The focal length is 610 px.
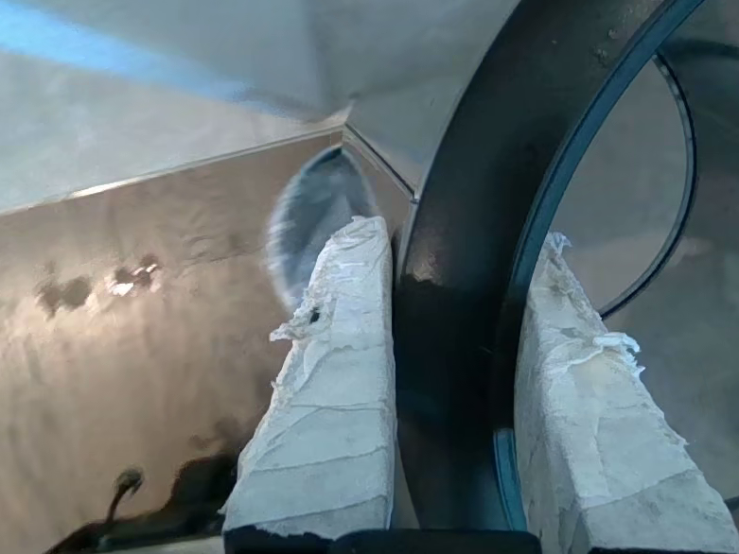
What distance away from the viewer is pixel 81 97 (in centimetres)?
86.4

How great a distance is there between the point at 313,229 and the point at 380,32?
394 millimetres

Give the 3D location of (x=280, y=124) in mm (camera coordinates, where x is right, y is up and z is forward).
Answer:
(-119, 205, 827)

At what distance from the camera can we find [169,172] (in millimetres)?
861

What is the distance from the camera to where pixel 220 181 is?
851 millimetres

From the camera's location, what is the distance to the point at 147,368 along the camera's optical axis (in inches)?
35.96

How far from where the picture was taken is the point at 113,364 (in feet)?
3.020

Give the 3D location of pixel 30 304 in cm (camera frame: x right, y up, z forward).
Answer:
(-50.2, -4.2, 92.4)

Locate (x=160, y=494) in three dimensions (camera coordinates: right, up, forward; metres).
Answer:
(-0.318, -0.333, 0.943)

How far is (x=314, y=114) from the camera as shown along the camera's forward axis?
0.814m

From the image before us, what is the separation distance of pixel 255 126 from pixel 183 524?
0.504 meters

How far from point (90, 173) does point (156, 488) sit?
0.479 m

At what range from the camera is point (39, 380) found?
94.3cm

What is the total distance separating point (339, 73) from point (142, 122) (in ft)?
0.924

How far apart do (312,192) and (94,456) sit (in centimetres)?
65.6

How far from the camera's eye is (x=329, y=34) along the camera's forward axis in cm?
82.0

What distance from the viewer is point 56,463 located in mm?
963
